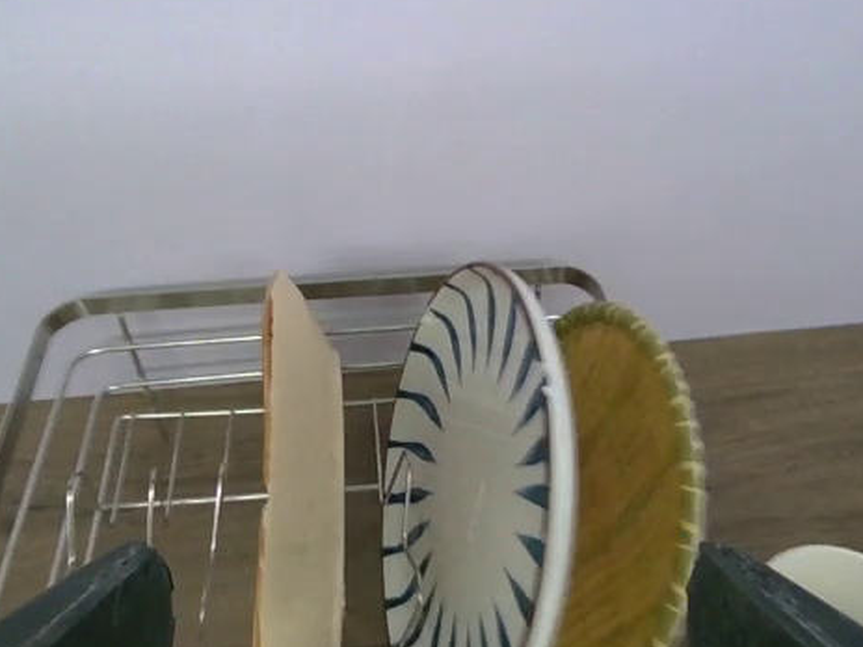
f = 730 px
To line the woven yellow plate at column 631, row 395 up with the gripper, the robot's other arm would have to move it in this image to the left.
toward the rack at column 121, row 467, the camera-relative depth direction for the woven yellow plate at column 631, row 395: farther
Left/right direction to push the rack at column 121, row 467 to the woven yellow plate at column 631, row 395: right.
